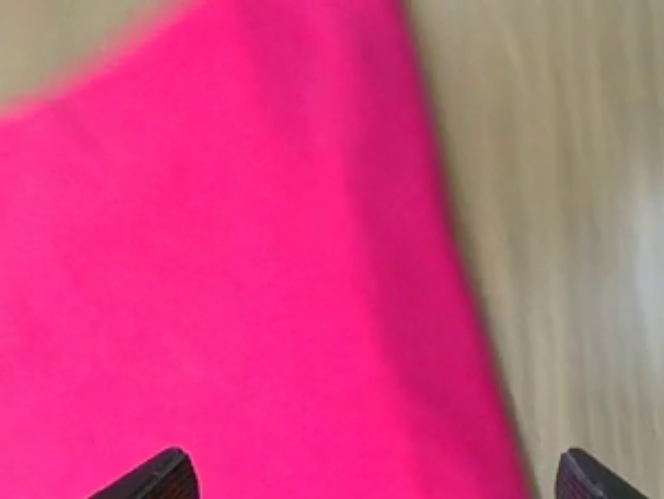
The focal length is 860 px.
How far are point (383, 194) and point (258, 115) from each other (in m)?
0.07

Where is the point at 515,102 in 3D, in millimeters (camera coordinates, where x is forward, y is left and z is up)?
(285, -60, 48)

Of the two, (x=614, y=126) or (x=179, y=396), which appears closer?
(x=614, y=126)

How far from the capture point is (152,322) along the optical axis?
1.148 ft

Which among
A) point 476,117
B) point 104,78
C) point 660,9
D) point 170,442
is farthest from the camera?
point 104,78

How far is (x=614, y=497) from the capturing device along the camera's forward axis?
0.11 metres

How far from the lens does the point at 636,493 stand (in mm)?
113

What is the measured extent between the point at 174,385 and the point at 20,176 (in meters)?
0.14

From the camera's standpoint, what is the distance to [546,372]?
26.0cm

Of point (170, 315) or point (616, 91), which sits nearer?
point (616, 91)

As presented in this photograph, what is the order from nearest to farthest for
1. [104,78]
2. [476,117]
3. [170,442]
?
[476,117] → [170,442] → [104,78]

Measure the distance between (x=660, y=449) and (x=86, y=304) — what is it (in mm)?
242

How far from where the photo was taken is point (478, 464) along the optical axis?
25.9 cm

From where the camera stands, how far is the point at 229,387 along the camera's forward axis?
1.053 feet

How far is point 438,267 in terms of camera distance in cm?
28.3

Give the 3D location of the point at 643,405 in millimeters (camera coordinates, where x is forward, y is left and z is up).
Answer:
(242, -91, -45)

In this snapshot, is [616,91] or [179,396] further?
[179,396]

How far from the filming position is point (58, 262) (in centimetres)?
38.8

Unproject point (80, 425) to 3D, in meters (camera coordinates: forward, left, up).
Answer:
(0.361, 0.104, -0.073)

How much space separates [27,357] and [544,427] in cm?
23.7

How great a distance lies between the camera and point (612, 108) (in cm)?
26.7

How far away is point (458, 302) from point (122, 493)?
0.563 feet

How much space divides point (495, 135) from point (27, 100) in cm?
23.8
